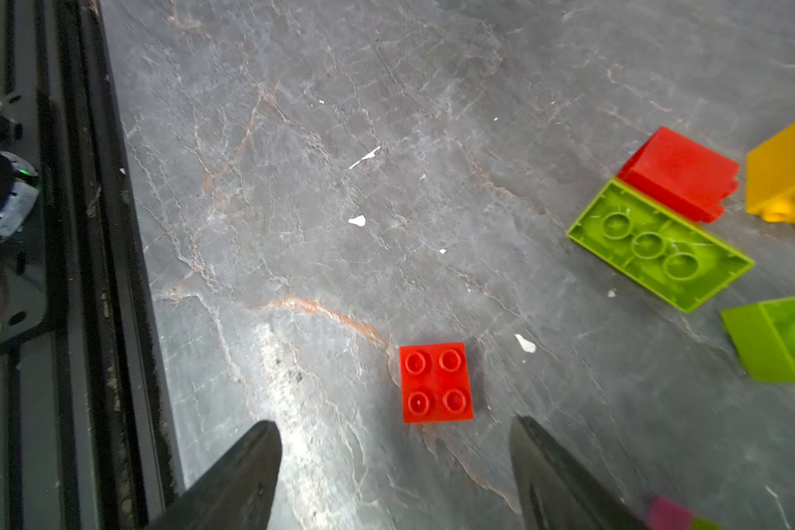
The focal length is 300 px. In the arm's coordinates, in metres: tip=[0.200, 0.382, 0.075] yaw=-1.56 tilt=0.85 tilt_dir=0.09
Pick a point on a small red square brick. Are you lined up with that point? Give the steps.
Small red square brick: at (436, 381)
Where the gripper would land, going straight down: (403, 421)
Error right in the picture ≈ 0.015 m
Error up in the picture ≈ 0.016 m
Picture right, in the arm's axes = (cos(yaw), sin(yaw)) = (cos(-1.56), sin(-1.56)) = (0.011, -1.000)
Picture up, in the arm's axes = (-sin(yaw), cos(yaw)) = (1.000, 0.011)
Move = error right × picture right + error up × picture up = 0.015 × (0.011, -1.000) + 0.016 × (1.000, 0.011) = (0.016, -0.015) m
Target = tip + move = (0.200, 0.382) + (0.016, -0.015) = (0.216, 0.367) m
Distance to move = √(0.016² + (-0.015)²) = 0.022 m
Lined up (within 0.02 m)? 0.022 ≥ 0.02, so no
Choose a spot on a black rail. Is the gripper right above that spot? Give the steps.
Black rail: at (70, 275)
Where the gripper would land, going straight down: (403, 421)
Error right in the picture ≈ -0.215 m
Error up in the picture ≈ 0.074 m
Picture right, in the arm's axes = (cos(yaw), sin(yaw)) = (cos(-1.56), sin(-1.56)) = (0.011, -1.000)
Picture up, in the arm's axes = (-sin(yaw), cos(yaw)) = (1.000, 0.011)
Move = error right × picture right + error up × picture up = -0.215 × (0.011, -1.000) + 0.074 × (1.000, 0.011) = (0.072, 0.216) m
Target = tip + move = (0.200, 0.382) + (0.072, 0.216) = (0.272, 0.598) m
Distance to move = √(0.072² + 0.216²) = 0.228 m
Lined up (within 0.02 m)? 0.228 ≥ 0.02, so no
